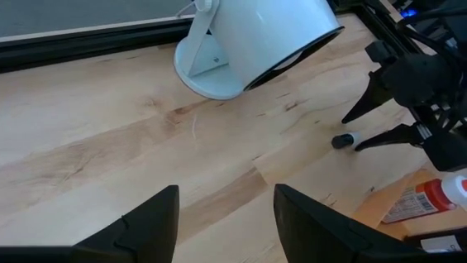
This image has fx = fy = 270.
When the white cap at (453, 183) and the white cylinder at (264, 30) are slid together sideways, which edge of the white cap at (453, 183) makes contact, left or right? Left
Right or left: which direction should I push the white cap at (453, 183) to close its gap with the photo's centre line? Left
